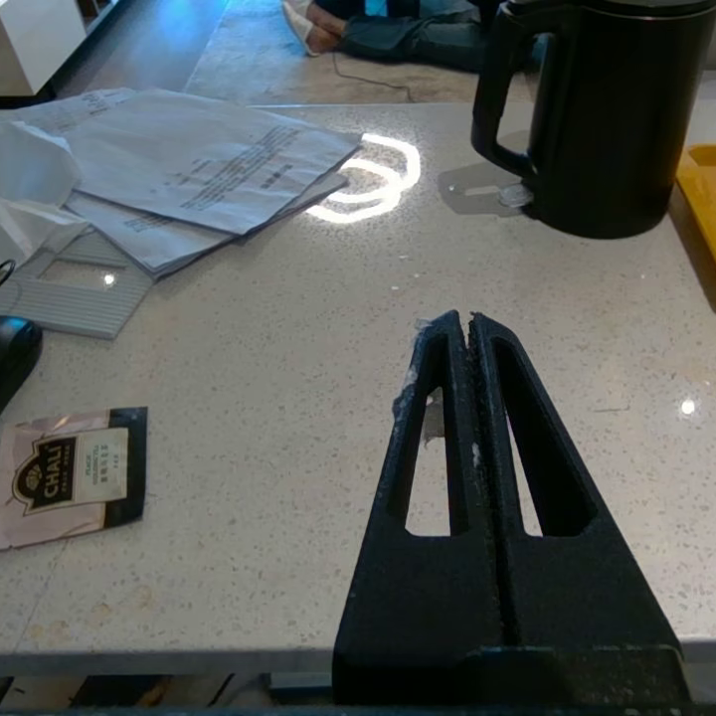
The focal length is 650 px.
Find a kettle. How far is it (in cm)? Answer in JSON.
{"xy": [627, 46], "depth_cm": 45.1}
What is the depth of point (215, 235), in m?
0.552
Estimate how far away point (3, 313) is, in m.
0.490
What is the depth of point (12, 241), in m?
0.526
